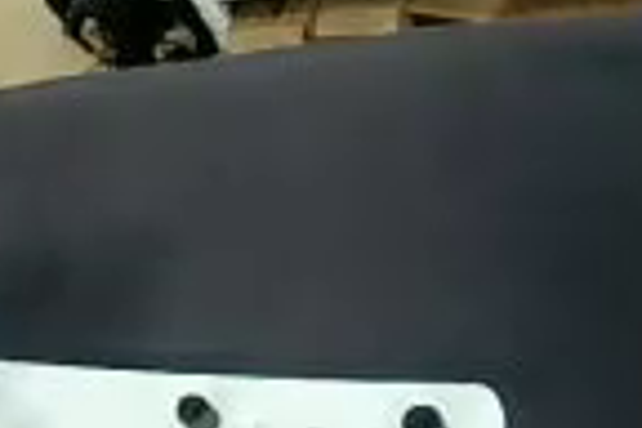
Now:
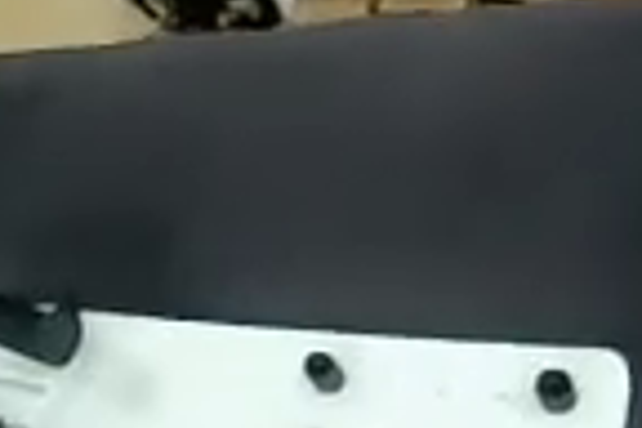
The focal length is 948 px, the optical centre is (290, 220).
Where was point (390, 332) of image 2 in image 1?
[267, 371]
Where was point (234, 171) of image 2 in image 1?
[121, 213]
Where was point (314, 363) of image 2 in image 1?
[187, 406]
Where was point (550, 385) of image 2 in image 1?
[419, 423]
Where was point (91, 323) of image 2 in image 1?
out of view
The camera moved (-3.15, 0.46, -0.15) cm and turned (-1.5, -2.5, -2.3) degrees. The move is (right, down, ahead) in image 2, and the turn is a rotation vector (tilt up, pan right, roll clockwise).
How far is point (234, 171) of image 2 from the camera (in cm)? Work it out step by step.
Match in image 1: (121, 213)
Lens distortion: small
Corrected for the turn = (121, 213) rotated by (1.5, 2.5, 2.3) degrees = (164, 182)
Disparity in x = 164 - 234 = -70 px
Pixels from centre = 164 - 290 = -126 px
Depth = (focal length * move right - pixels from centre * move ahead) / disparity = (948 * (-3.15) - (-126) * (-0.15)) / (-70) = (-2986.2 - 18.9) / (-70) = -3005.1 / (-70) = 42.9 cm
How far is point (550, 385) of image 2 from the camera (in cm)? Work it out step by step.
Match in image 1: (419, 423)
Lens distortion: too large to triangulate
Estimated depth ≈ 27.9 cm
